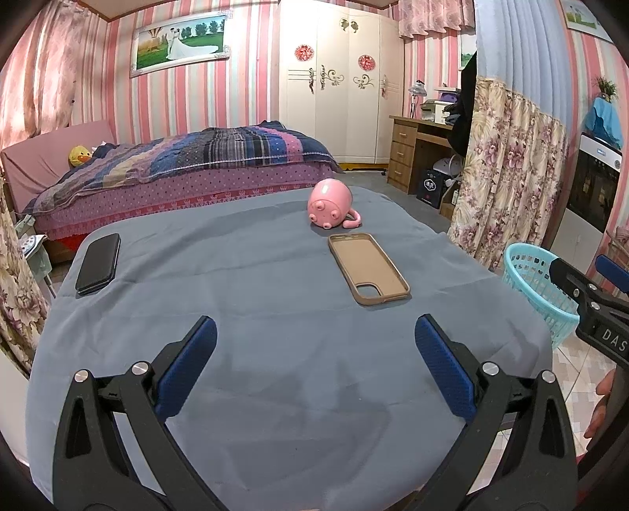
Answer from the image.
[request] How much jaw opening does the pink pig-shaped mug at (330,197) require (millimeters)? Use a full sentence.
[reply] The width of the pink pig-shaped mug at (330,197) is 81 millimeters.
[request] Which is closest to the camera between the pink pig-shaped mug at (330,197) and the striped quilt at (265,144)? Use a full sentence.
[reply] From the camera's viewpoint, the closer of the pink pig-shaped mug at (330,197) and the striped quilt at (265,144) is the pink pig-shaped mug.
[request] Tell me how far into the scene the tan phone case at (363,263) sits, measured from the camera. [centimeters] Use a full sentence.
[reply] The camera is separated from the tan phone case at (363,263) by 34.1 centimeters.
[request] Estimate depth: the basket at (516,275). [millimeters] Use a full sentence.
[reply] Relative to the camera, the basket at (516,275) sits at a depth of 306 millimeters.
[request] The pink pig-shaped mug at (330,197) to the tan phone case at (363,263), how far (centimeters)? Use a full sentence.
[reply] In the real scene, the pink pig-shaped mug at (330,197) and the tan phone case at (363,263) are separated by 13.6 centimeters, point to point.
